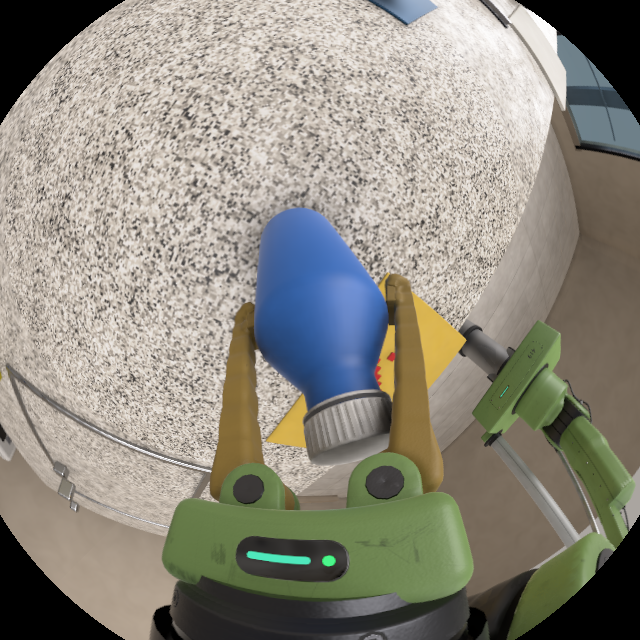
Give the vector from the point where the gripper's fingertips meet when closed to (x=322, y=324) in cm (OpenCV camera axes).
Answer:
(0.0, 1.6, -7.2)

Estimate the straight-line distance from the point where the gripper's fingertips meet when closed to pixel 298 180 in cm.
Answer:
15.2

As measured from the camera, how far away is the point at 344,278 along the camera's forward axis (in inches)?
4.30

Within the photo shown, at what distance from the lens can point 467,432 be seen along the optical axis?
309.6 cm

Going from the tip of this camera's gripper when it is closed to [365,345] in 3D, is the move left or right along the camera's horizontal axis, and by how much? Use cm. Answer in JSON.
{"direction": "right", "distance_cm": 2.0}

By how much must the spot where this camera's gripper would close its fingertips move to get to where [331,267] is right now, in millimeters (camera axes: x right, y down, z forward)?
(4, -12, -60)

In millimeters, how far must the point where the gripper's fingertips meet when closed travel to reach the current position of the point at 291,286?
67

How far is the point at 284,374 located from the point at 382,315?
0.201 feet

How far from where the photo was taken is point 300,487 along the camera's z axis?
547mm

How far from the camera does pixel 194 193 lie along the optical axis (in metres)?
0.20

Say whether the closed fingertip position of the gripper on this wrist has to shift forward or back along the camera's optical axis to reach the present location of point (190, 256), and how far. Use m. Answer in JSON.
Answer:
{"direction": "forward", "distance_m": 0.052}

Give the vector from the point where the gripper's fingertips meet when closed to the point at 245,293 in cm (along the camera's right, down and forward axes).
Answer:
(-9.2, -1.8, 9.1)

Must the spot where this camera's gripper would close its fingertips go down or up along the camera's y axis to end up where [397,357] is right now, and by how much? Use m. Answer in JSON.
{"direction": "down", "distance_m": 0.029}

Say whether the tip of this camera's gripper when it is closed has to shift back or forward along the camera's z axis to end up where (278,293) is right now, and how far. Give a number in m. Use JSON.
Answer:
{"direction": "back", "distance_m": 0.063}

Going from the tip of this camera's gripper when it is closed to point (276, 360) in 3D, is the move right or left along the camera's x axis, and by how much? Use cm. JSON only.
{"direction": "left", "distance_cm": 2.4}

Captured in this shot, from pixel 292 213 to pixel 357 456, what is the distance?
0.654 ft

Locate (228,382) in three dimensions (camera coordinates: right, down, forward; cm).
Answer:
(-4.1, 2.8, 9.3)

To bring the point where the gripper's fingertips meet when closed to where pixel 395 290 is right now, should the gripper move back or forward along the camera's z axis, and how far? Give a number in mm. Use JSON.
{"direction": "back", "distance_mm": 31}

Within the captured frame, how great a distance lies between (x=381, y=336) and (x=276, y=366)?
59 millimetres

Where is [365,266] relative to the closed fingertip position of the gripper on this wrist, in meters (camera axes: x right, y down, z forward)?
(0.059, -0.056, 0.115)
